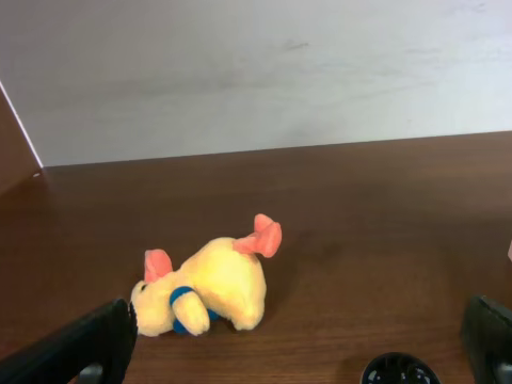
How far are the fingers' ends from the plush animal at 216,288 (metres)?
0.205 metres from the fingertips.
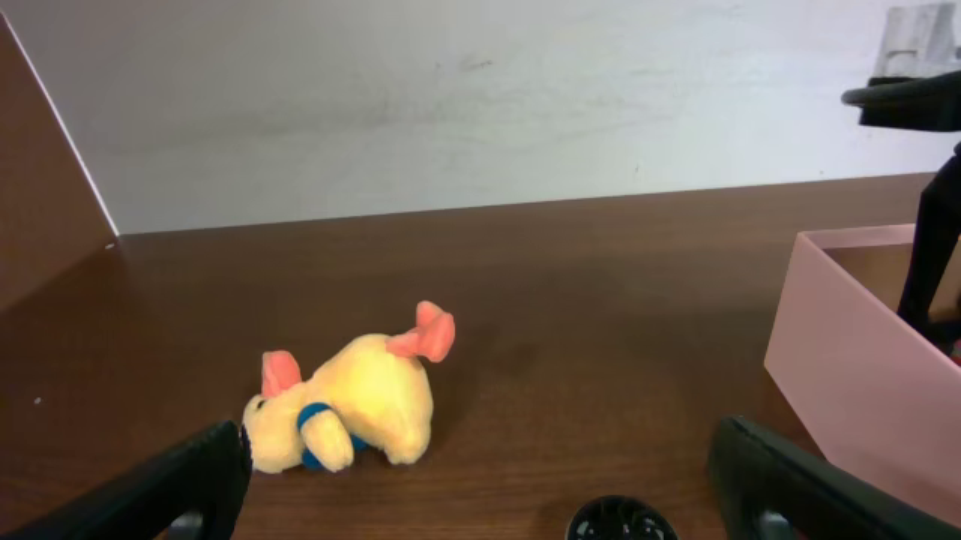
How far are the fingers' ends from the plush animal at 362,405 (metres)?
0.205 metres from the fingertips.
